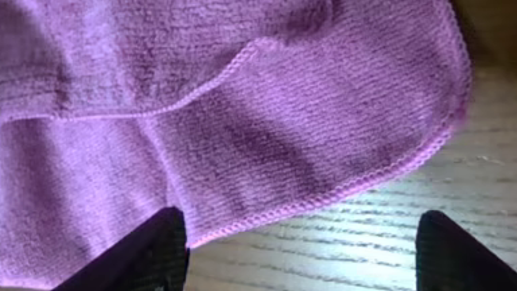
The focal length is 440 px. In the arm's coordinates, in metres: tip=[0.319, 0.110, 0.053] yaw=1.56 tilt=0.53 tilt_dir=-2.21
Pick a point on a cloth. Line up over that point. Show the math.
Cloth: at (166, 39)
Going straight down, the gripper lands at: (376, 164)
Gap right in the image ≈ -0.086 m
Gap up in the image ≈ 0.042 m
Image right, in the arm's axes = (cos(yaw), sin(yaw)) = (cos(1.56), sin(1.56)) = (0.011, 1.000)
Image up, in the arm's axes = (-sin(yaw), cos(yaw)) = (-1.000, 0.011)
Move = gap right × image right + gap up × image up = -0.086 × (0.011, 1.000) + 0.042 × (-1.000, 0.011) = (-0.043, -0.086) m
New position = tip + move = (0.319, 0.110) + (-0.043, -0.086) = (0.276, 0.024) m
Length of the move = √((-0.043)² + (-0.086)²) = 0.096 m
Already lined up (within 0.02 m)? 0.096 ≥ 0.02, so no
